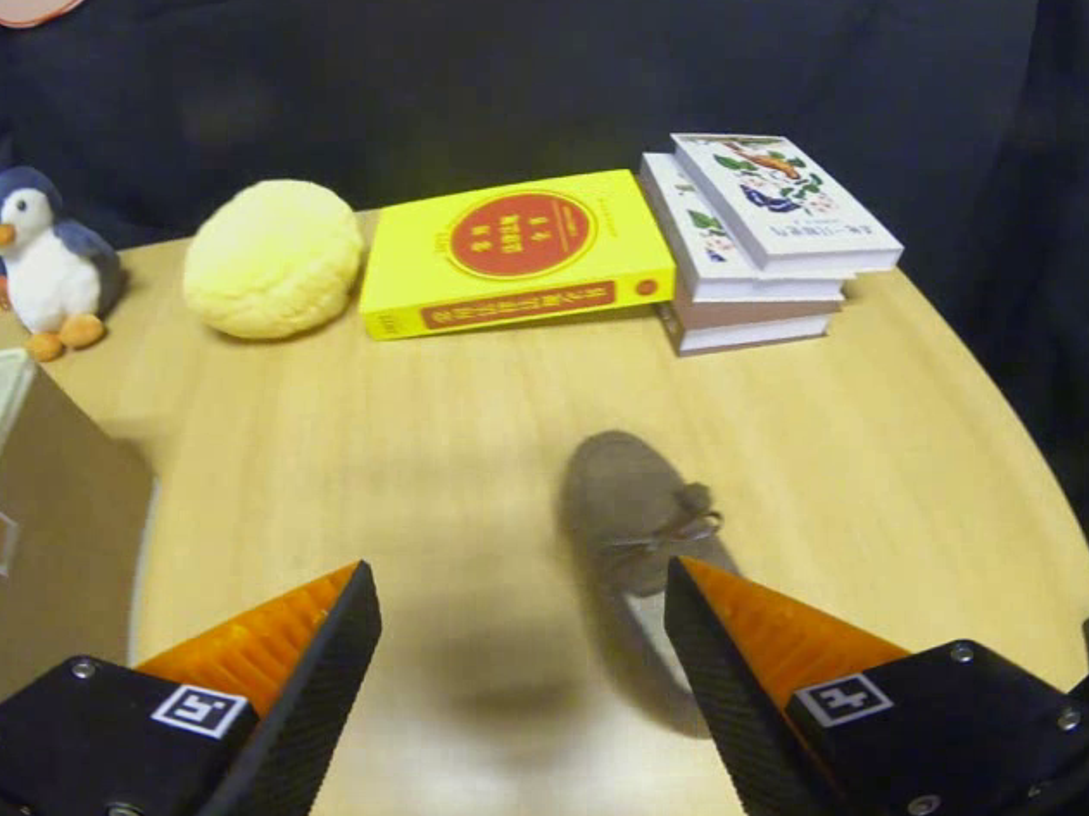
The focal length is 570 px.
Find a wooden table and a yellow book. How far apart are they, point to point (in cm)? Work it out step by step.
Wooden table: at (901, 459), depth ≈ 37.1 cm
Yellow book: at (513, 252), depth ≈ 48.2 cm
Gap across the image ≈ 36.9 cm
Depth gap = 48.2 − 37.1 = 11.1 cm
Distance = √(gap across the image² + depth gap²) = √(36.9² + 11.1²) = 38.5 cm
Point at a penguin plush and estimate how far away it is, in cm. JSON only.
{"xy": [42, 261], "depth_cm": 41.6}
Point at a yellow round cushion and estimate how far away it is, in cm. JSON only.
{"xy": [273, 257], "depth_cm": 41.8}
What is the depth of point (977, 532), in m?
0.307
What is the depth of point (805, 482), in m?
0.366
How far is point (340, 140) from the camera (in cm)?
62.6
